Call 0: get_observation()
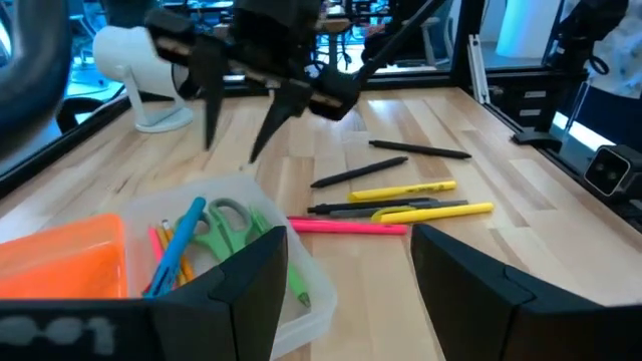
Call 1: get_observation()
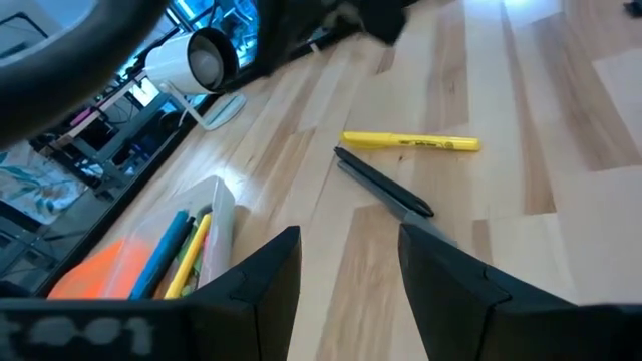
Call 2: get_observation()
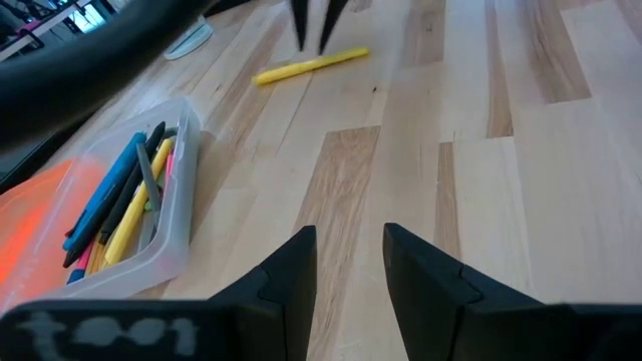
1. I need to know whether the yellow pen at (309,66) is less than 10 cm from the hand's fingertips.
No
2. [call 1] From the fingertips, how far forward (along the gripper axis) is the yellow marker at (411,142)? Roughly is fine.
18 cm
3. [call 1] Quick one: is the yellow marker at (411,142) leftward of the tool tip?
No
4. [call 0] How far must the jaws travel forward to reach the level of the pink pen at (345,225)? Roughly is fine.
20 cm
